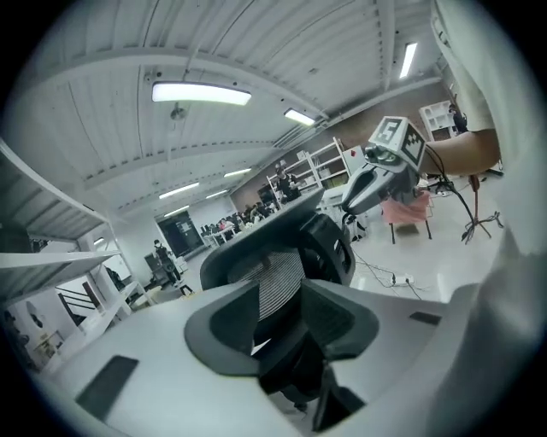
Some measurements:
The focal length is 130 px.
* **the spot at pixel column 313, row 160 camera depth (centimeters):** 421.4
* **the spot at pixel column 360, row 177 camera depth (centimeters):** 23.6
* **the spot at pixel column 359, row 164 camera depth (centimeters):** 311.4
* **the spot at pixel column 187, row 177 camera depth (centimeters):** 356.9
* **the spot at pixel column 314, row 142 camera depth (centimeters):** 418.0
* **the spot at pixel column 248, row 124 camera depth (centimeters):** 256.3
